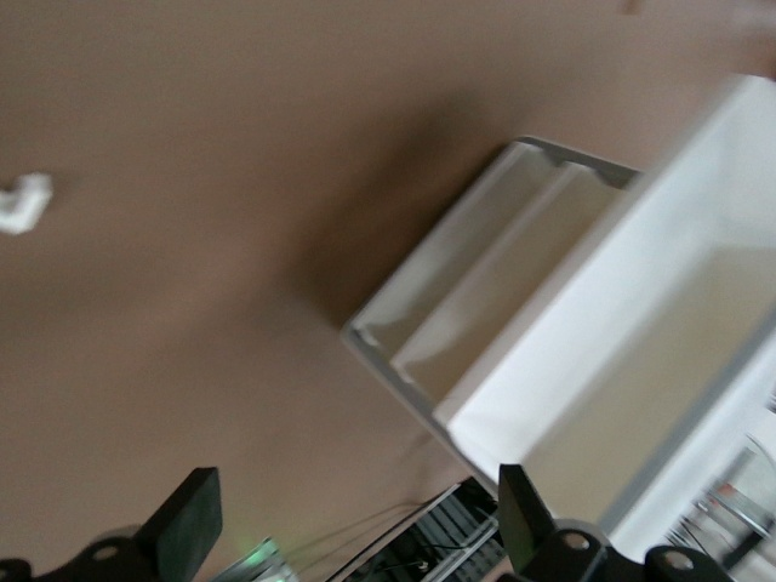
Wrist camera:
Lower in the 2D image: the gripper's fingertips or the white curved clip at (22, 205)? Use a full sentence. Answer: In the 2D image, the gripper's fingertips appear lower than the white curved clip at (22, 205).
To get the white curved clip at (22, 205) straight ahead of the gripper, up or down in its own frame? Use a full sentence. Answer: For pointing at the white curved clip at (22, 205), the required vertical shift in the gripper's own frame is up.
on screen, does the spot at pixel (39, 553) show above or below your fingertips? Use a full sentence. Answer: The spot at pixel (39, 553) appears below the fingertips in the shot.
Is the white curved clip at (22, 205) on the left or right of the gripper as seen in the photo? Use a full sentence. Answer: With respect to the fingers, the white curved clip at (22, 205) is located on the left.
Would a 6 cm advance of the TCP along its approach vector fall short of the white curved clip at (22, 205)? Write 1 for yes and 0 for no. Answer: 1
